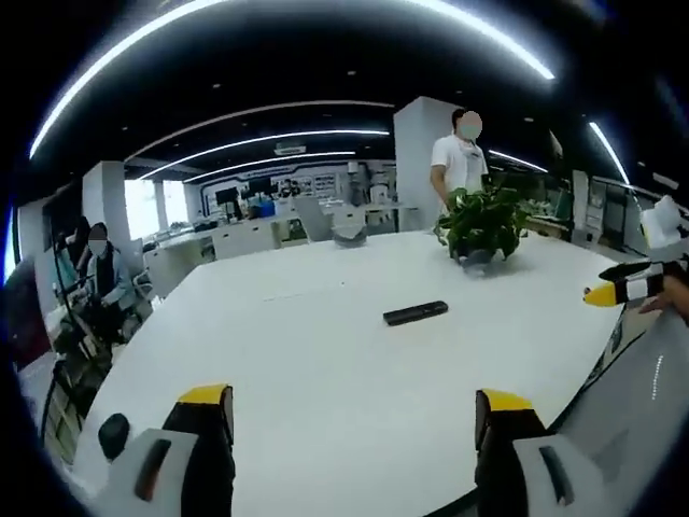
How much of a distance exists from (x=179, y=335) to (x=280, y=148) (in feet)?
16.990

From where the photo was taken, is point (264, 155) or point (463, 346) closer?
point (463, 346)

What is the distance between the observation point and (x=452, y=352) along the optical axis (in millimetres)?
358

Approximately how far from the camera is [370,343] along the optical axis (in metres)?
0.410

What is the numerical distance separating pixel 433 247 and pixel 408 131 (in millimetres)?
2451

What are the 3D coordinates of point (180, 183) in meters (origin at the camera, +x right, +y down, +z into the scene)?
(-4.568, -2.407, 4.213)

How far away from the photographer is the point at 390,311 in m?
0.508

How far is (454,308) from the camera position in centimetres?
49.1

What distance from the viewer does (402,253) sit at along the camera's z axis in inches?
35.82

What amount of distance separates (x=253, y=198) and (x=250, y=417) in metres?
4.991

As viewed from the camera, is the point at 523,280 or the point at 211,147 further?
the point at 211,147

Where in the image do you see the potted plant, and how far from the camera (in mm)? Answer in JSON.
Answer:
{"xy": [481, 224], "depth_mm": 682}

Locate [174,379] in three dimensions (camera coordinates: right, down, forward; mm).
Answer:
(-349, 198, 299)

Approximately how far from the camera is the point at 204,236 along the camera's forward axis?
229.3cm

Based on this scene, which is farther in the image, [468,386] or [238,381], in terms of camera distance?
[238,381]

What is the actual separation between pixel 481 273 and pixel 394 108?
360.6 centimetres

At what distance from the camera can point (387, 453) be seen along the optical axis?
0.667 feet

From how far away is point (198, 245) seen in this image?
2716 mm
